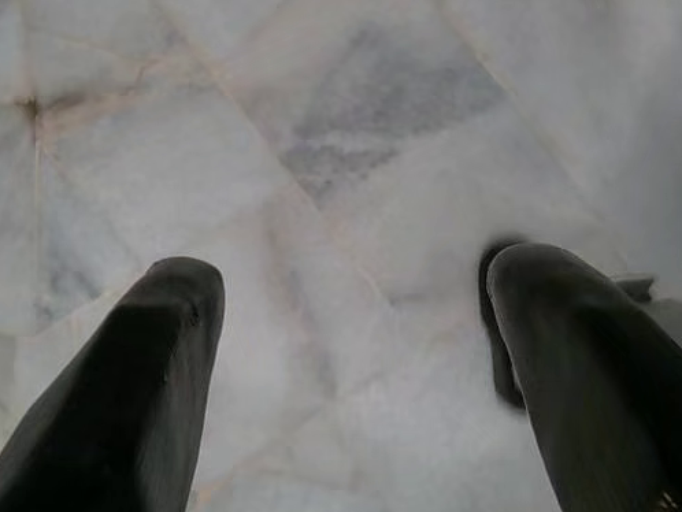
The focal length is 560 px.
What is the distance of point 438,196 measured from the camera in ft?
2.11

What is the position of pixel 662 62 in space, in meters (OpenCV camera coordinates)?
(0.341, -0.206, 0.589)

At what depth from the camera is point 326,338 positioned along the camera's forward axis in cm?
68.5

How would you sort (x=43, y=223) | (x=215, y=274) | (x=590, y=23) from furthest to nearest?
1. (x=43, y=223)
2. (x=590, y=23)
3. (x=215, y=274)

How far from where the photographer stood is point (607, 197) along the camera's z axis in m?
0.62

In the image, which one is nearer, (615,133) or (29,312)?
(615,133)

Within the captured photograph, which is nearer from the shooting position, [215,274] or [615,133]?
[215,274]

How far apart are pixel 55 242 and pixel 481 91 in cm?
57.6

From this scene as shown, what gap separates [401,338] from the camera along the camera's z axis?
2.207ft

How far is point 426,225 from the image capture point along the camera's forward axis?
0.65 meters

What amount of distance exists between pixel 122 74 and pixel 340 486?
1.928 ft

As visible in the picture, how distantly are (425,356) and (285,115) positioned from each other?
33.5 cm

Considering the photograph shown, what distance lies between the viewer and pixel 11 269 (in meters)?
0.75

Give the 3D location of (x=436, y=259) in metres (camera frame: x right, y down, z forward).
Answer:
(0.112, 0.004, 0.656)

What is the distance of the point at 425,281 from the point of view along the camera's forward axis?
662mm

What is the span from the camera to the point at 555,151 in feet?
2.02

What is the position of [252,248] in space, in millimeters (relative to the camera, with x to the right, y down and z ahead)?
(-110, -10, 682)

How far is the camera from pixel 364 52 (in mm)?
630

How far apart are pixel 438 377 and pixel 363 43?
40.3 cm

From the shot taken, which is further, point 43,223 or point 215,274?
point 43,223

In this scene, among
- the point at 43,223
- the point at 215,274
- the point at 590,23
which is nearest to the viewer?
the point at 215,274

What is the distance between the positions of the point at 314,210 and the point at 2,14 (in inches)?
19.22

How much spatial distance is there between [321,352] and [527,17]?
452mm
